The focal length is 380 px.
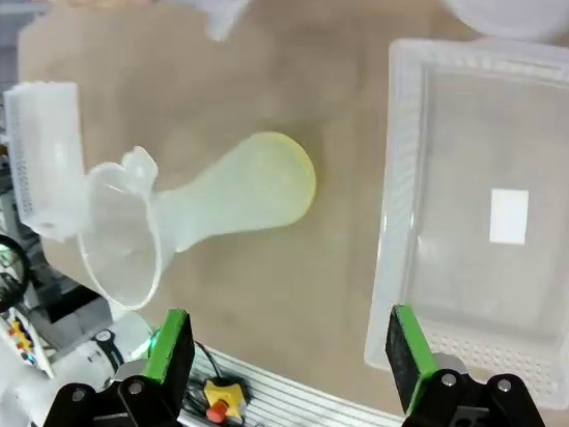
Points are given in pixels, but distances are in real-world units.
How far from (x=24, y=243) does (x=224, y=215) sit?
1639mm

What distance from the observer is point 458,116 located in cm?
30.4

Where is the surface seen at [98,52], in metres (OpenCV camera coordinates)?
(-0.293, -0.259, 0.509)

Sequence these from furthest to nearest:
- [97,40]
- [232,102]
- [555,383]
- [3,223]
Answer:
1. [3,223]
2. [97,40]
3. [232,102]
4. [555,383]

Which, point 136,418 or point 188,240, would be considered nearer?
point 136,418

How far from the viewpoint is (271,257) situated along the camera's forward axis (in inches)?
17.89

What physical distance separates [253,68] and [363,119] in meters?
0.136

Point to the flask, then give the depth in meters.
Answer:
(243,190), 0.316 meters

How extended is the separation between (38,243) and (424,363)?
1912 mm

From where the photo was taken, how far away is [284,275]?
452 mm

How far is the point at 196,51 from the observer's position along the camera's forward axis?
0.420 m

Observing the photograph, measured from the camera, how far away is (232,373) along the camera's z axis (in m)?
0.788

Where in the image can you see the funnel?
(118, 242)

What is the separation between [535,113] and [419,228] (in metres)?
0.158

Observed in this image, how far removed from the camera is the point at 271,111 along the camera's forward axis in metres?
0.397

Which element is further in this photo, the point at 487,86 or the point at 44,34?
the point at 44,34

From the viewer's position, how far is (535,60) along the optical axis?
203 mm

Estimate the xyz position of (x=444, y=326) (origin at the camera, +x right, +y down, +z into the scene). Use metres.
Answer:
(0.171, 0.120, 0.363)

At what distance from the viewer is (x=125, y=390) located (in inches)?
3.69
